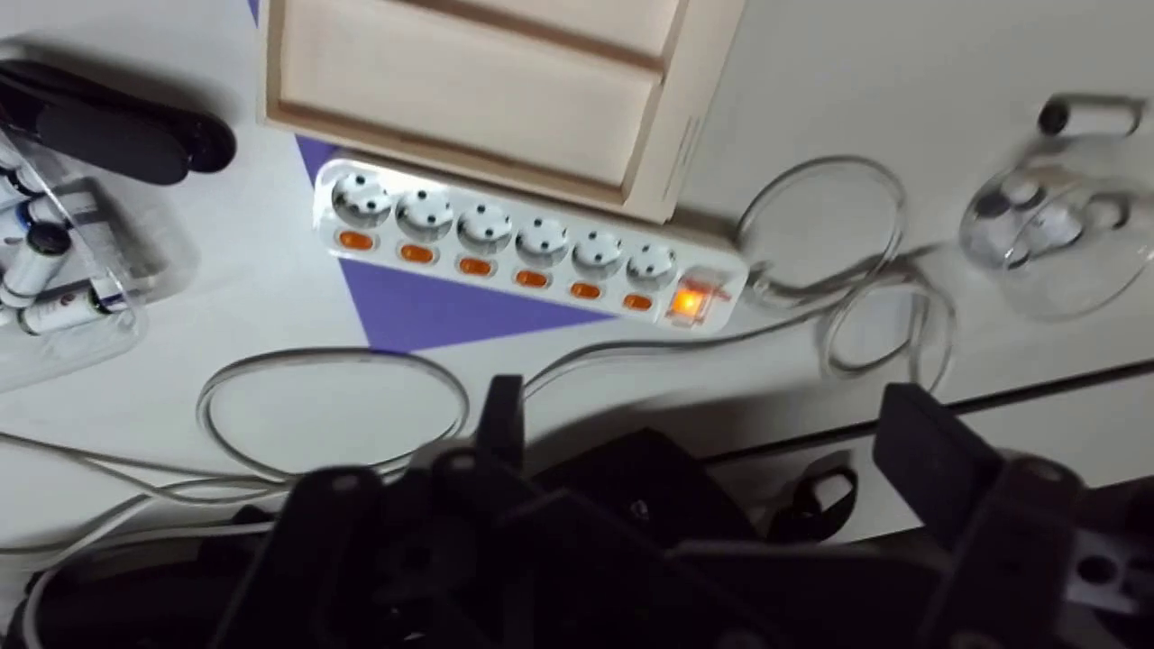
From the lens, the orange button located at (x=587, y=291) is about 19.6 in away.
The longest side of the long white power strip located at (x=407, y=219) is approximately 12.3 in.
The distance from the camera to the small bottle located at (x=46, y=246) is 17.4 in.
